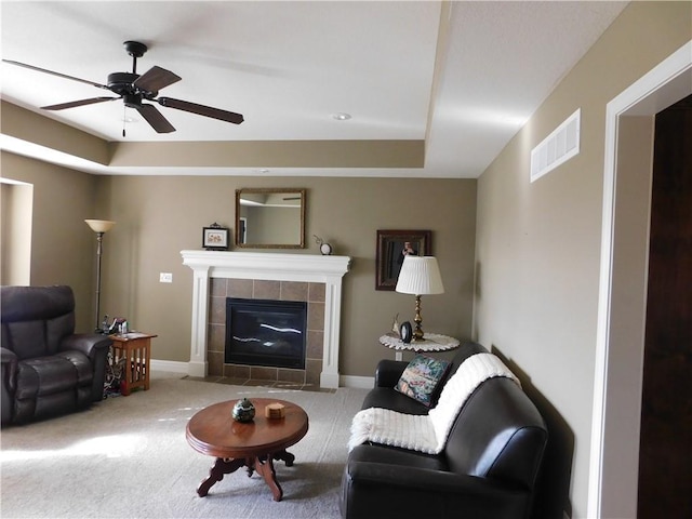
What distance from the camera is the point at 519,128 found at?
253 cm

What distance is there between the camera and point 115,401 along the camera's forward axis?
3.73 metres

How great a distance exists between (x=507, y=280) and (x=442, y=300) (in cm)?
155

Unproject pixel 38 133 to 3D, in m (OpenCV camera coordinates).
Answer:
(-2.76, -1.13, 3.52)

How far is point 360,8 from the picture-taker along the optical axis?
72.1 inches

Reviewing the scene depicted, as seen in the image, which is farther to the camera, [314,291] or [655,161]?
[314,291]

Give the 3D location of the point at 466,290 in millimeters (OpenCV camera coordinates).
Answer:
(1324, 338, 4305)

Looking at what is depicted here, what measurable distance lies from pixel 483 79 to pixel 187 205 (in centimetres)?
386

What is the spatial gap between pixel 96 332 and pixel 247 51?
3.39m

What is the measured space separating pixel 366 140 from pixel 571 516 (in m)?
3.35

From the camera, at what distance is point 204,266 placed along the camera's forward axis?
462cm

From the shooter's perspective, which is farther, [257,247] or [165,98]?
[257,247]

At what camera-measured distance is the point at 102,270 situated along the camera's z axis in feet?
16.2

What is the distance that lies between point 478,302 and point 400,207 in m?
1.32

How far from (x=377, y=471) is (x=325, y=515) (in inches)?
31.4

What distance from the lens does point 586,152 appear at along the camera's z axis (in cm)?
156

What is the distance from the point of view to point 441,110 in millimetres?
2293

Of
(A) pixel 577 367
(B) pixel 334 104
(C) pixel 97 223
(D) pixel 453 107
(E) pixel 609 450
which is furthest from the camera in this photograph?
(C) pixel 97 223

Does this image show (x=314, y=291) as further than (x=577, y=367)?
Yes

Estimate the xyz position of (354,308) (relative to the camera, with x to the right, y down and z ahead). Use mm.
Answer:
(92, 558, 4449)

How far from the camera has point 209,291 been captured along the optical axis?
4.66m

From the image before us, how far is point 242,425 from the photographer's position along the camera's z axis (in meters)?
2.42

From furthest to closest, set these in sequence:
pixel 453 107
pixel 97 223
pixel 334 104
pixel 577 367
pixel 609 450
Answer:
1. pixel 97 223
2. pixel 334 104
3. pixel 453 107
4. pixel 577 367
5. pixel 609 450
